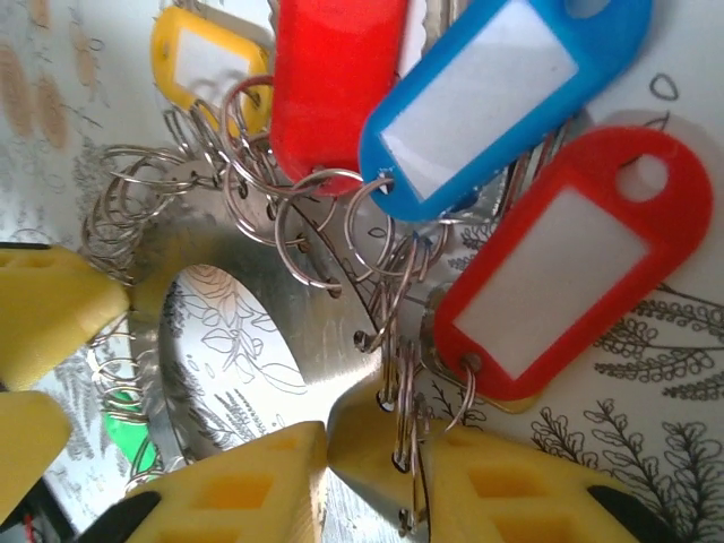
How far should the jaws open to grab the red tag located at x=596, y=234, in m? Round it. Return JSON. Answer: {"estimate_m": 0.02}
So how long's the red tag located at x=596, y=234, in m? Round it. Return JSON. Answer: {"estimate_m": 0.05}
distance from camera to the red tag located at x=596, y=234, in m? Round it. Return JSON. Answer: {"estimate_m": 0.06}
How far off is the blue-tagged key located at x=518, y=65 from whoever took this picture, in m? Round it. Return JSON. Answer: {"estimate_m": 0.06}
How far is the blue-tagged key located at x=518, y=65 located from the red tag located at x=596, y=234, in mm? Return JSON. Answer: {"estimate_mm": 26}
